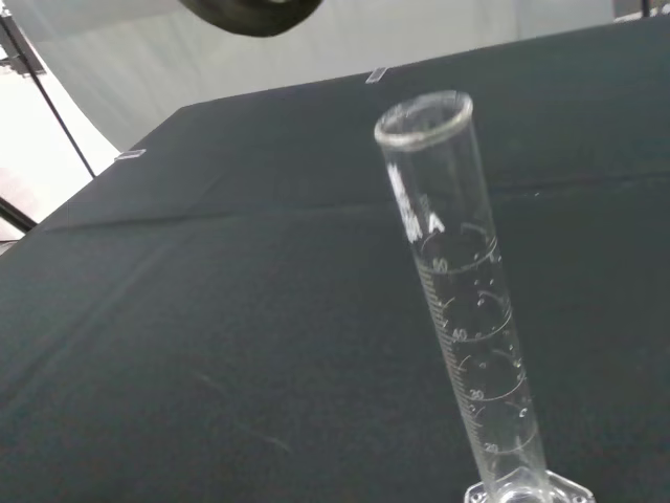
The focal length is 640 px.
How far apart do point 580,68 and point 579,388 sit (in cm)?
42.8

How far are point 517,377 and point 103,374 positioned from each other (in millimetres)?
359

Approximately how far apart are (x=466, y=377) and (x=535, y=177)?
0.33m

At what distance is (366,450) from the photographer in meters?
0.35

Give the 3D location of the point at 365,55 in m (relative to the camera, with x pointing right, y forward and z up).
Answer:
(0.064, 1.471, 0.453)

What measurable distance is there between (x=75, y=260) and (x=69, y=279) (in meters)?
0.04

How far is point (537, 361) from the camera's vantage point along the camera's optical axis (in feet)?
1.19

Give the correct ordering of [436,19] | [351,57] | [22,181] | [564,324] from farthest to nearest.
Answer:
[22,181], [351,57], [436,19], [564,324]

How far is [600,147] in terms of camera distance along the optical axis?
1.719ft

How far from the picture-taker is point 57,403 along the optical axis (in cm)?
47.8

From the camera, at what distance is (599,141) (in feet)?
1.75

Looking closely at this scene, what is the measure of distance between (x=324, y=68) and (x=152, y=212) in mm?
939

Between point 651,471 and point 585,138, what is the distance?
32.5 cm

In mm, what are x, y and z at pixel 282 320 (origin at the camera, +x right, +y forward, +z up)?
(-41, 472, -50)

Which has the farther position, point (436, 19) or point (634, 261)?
point (436, 19)

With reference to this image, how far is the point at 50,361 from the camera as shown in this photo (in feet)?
1.73

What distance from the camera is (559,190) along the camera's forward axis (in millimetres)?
494

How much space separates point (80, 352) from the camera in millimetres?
524

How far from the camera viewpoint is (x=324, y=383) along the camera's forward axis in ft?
1.33

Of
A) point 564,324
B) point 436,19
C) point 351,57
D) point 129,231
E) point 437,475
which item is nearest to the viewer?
point 437,475

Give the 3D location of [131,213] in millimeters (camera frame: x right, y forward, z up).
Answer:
(-234, 728, 45)

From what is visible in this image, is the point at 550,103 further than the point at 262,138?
No

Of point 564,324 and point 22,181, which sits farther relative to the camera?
point 22,181
